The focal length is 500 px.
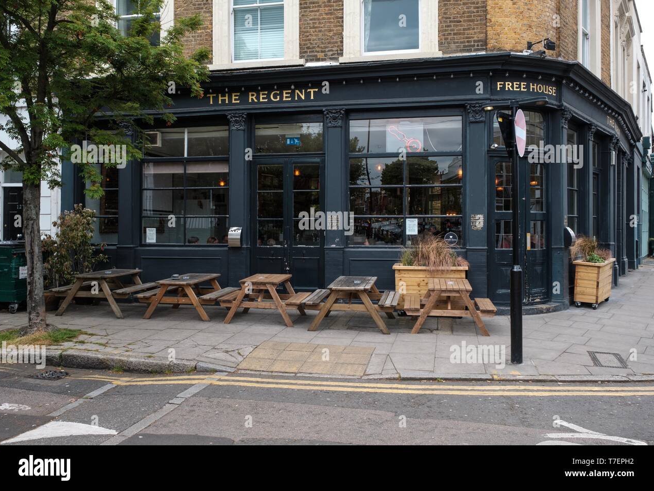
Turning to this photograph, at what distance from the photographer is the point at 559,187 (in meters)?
10.5

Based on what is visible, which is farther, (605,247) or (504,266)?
(605,247)

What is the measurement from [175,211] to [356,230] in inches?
165

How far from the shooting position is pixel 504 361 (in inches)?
263

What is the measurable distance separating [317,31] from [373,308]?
6212 millimetres

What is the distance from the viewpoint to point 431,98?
1010 cm

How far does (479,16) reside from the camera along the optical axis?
10.0 meters

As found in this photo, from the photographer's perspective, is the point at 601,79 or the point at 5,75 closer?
the point at 5,75

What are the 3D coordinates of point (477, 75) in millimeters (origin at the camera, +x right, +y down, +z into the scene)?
(2953, -3341, 9919)

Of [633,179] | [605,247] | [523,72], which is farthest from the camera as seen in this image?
[633,179]

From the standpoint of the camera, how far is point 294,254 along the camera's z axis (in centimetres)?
1094

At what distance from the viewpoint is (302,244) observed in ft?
35.9

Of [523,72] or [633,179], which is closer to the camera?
[523,72]

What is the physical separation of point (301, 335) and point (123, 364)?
2.76 metres

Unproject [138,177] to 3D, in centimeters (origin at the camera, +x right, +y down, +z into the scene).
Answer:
(-429, -153, 1147)

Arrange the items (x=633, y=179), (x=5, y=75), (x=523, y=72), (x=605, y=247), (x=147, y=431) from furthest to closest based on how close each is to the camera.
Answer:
(x=633, y=179), (x=605, y=247), (x=523, y=72), (x=5, y=75), (x=147, y=431)

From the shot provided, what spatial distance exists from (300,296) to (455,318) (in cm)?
298

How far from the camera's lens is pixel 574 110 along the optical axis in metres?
11.0

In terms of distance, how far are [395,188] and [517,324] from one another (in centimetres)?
464

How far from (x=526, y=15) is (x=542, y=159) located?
114 inches

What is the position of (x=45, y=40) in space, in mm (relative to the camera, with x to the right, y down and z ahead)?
(-4145, -3008, 7419)

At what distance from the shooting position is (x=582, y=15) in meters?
12.6

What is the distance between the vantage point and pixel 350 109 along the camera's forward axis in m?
10.5
